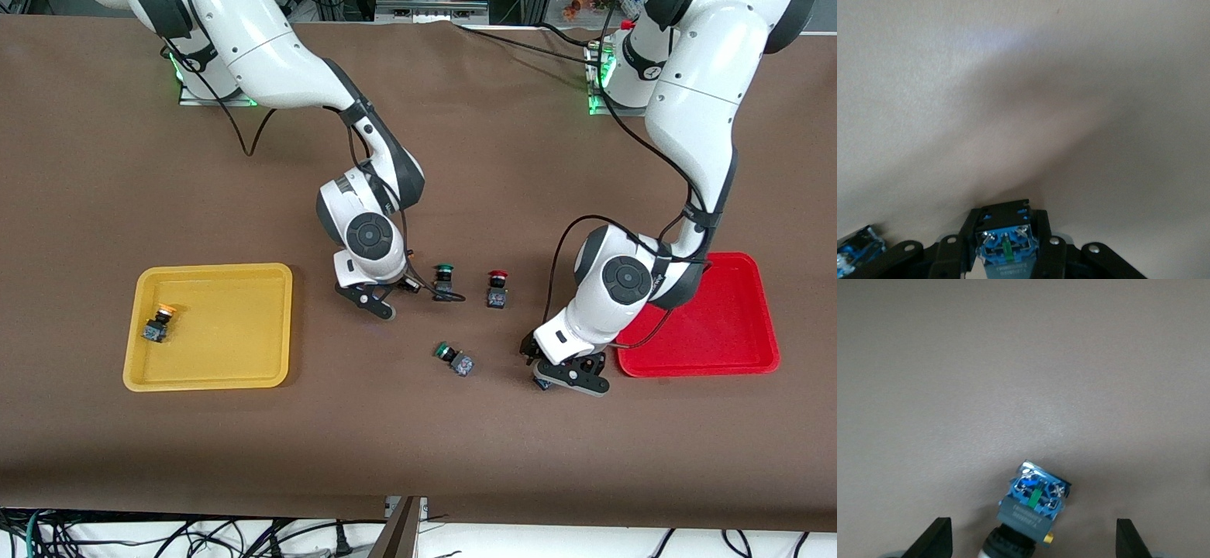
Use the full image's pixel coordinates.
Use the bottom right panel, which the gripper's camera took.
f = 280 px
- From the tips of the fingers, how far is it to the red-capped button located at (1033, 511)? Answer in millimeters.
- 8 mm
